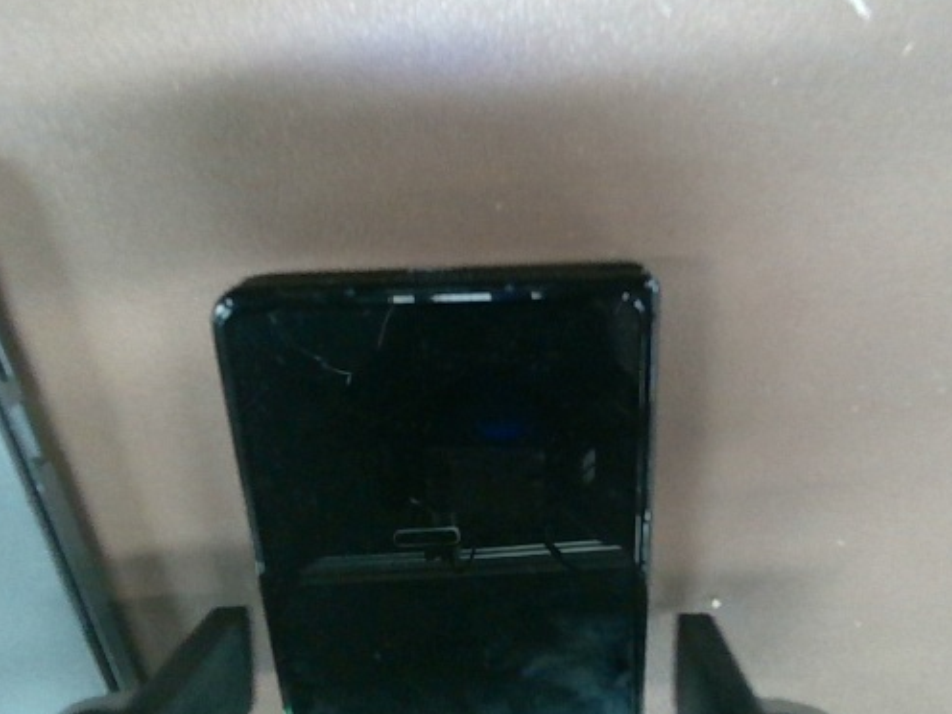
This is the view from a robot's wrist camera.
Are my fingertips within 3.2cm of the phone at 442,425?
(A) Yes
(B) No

(B)

